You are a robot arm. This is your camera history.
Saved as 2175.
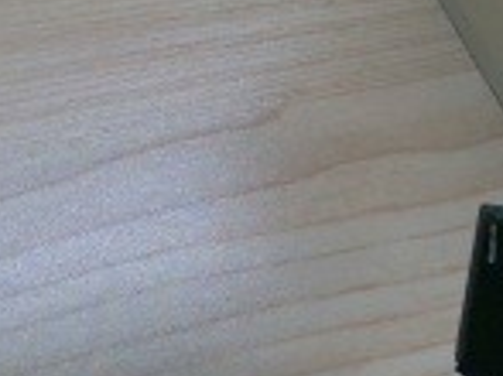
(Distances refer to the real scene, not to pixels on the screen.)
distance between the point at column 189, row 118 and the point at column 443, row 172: 2 inches
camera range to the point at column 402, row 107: 7 inches
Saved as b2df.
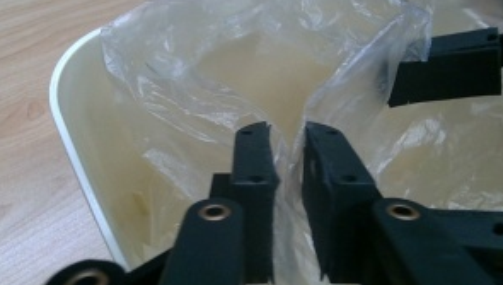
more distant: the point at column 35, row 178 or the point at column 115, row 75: The point at column 35, row 178
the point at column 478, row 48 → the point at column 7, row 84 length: 11 inches
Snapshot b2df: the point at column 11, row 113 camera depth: 10 inches
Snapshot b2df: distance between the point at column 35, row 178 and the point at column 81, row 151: 6 inches
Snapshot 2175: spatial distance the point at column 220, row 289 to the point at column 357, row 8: 3 inches
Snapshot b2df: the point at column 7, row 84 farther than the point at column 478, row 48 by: 6 inches
